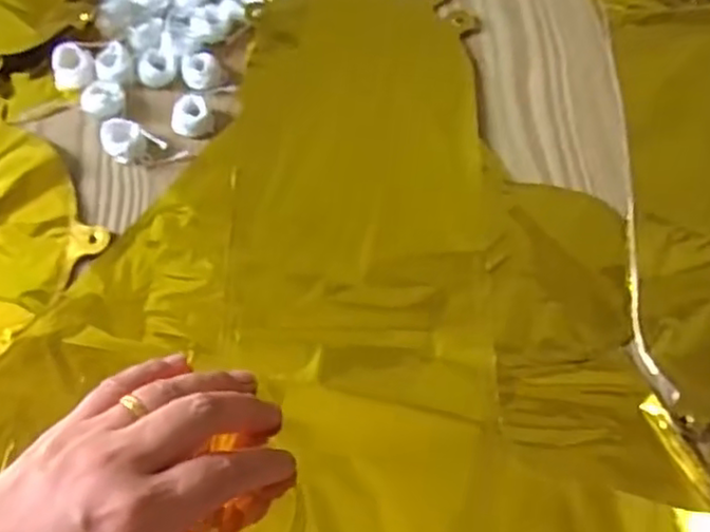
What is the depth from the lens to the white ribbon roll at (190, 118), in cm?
37.9
